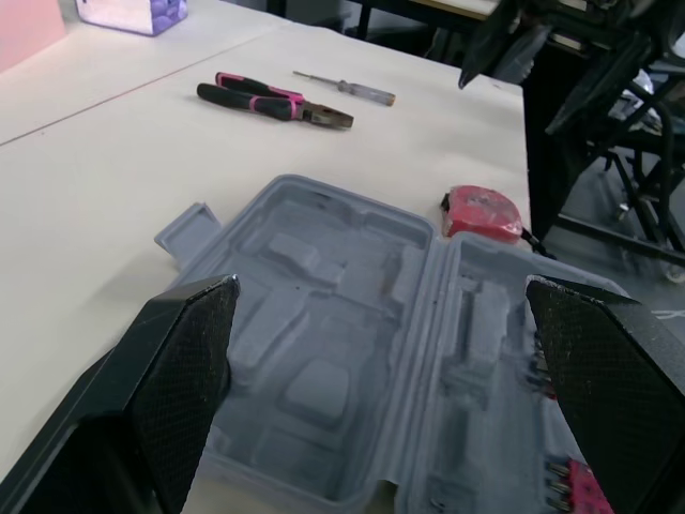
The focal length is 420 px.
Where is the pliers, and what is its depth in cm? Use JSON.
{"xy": [237, 91], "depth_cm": 44.4}
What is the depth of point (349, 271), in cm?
25.5
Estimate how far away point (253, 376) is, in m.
0.19
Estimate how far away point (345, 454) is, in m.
0.17
